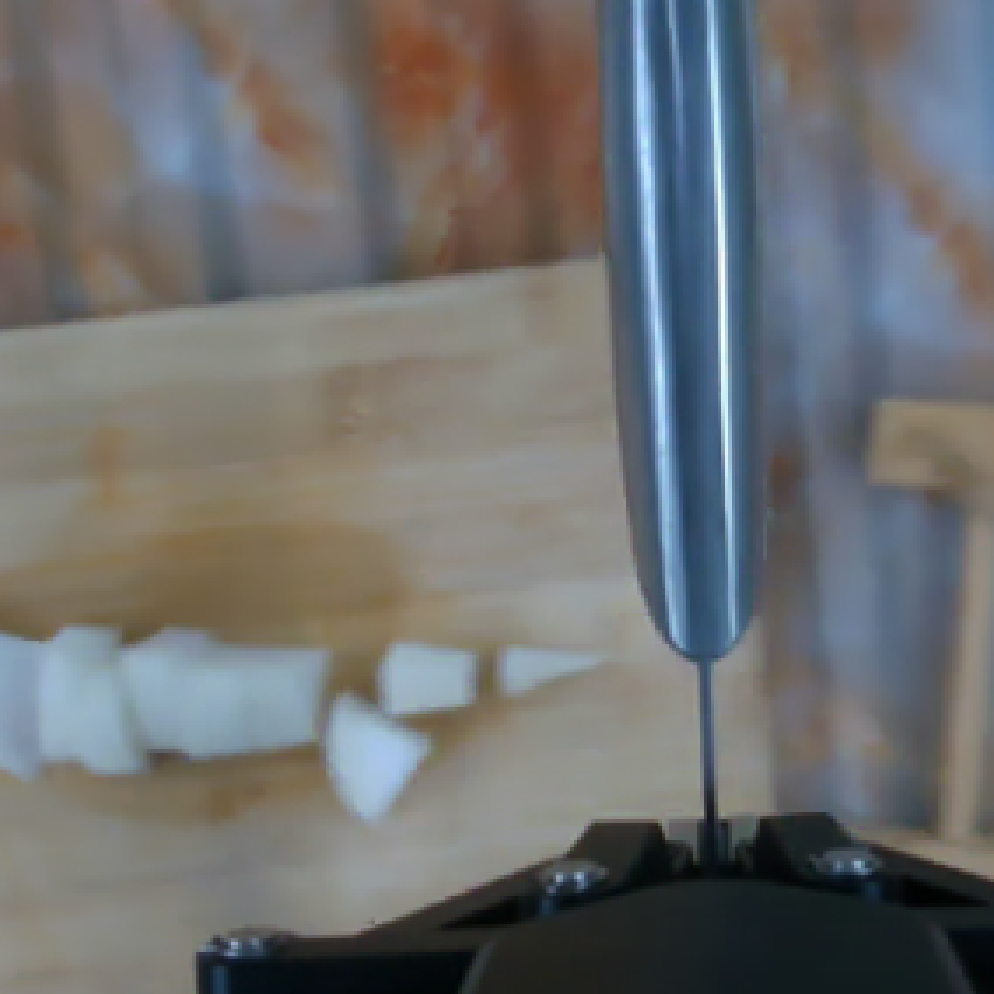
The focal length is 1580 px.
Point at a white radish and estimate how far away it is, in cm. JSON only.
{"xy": [372, 750], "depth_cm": 38.4}
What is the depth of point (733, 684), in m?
0.402
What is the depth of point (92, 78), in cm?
39.8
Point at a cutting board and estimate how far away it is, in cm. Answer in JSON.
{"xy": [271, 470], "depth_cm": 39.2}
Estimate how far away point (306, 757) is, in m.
0.399
